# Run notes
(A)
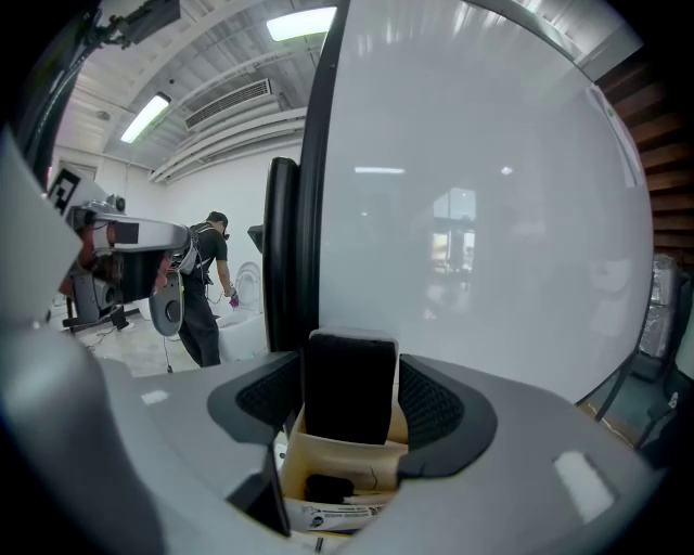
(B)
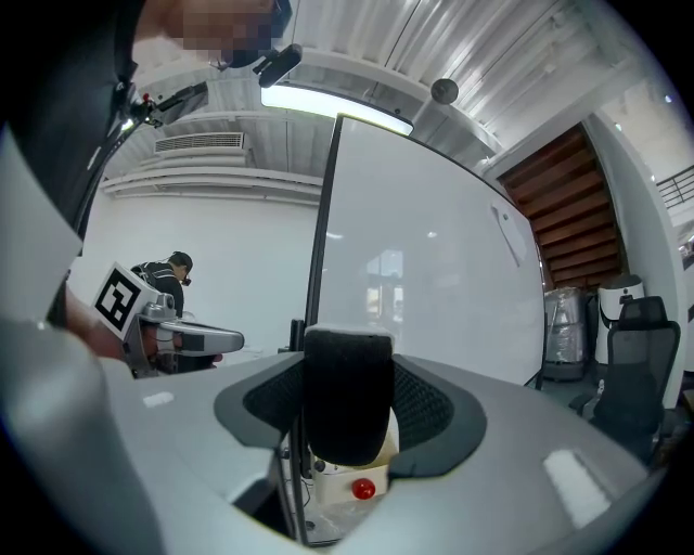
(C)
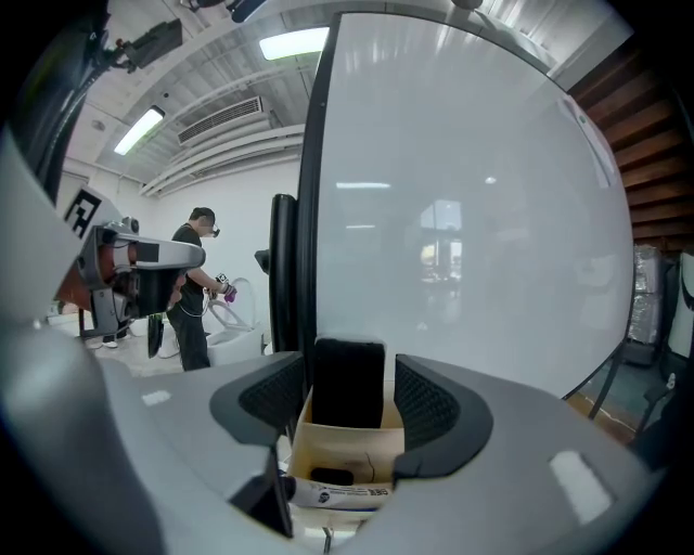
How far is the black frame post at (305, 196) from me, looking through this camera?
13.4 centimeters
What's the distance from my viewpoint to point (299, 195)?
13.5 centimeters
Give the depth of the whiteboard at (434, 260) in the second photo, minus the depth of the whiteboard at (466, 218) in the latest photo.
22.0 centimeters
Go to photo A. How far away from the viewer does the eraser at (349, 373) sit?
8.5 centimeters
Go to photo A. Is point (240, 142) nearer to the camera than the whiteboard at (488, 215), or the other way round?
the whiteboard at (488, 215)
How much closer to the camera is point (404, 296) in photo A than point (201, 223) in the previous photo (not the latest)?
164.5 centimeters
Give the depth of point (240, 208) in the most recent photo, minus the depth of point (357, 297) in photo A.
188.2 centimeters
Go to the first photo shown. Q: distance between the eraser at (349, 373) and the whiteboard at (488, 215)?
14.4 centimeters
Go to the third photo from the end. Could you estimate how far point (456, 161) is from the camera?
9.1 centimeters
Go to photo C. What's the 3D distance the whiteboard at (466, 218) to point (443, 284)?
6.7 centimeters
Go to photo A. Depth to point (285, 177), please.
9.8 centimeters
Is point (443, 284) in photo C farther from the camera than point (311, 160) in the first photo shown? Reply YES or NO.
YES
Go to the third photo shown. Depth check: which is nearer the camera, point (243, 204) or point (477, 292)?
point (477, 292)
